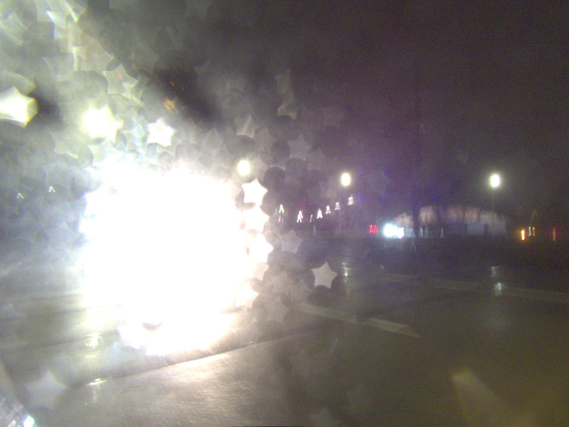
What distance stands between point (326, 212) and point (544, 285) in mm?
68496

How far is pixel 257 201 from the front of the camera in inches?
1780

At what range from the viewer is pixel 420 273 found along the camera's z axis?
10472mm

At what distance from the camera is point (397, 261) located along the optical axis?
13.8 meters

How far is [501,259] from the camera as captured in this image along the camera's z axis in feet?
47.8

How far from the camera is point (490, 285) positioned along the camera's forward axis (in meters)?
8.65

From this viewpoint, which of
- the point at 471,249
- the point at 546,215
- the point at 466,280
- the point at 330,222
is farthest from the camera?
the point at 330,222

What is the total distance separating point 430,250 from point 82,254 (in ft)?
56.6

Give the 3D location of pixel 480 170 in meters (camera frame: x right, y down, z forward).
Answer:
(43.32, -9.26, 79.56)

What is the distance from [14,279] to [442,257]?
588 inches

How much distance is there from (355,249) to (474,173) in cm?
7277

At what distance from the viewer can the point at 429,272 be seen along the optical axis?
35.7 ft

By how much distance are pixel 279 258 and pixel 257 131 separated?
13.0 meters

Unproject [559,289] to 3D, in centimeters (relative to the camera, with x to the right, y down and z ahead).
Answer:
(615, 165, 812)

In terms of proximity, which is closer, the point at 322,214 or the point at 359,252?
the point at 359,252

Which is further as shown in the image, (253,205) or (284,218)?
(284,218)

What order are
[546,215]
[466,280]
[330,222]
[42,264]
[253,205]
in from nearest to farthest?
[466,280], [42,264], [253,205], [546,215], [330,222]

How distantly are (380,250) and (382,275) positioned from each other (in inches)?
293

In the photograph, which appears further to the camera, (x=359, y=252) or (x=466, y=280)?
(x=359, y=252)

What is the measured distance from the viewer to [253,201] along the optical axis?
45440 mm

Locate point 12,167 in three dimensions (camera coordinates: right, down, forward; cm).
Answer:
(-1890, -310, 2412)

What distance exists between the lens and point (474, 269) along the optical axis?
11548mm

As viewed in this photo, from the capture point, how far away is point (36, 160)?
25602mm
